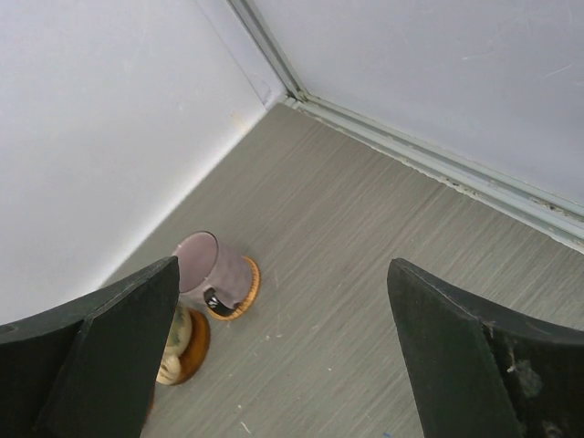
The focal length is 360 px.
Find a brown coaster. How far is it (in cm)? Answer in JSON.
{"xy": [193, 356], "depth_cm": 48.5}
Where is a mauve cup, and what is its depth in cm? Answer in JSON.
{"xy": [220, 278], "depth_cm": 44.4}
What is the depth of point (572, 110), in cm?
28.5
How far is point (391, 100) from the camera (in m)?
0.480
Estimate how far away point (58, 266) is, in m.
0.681
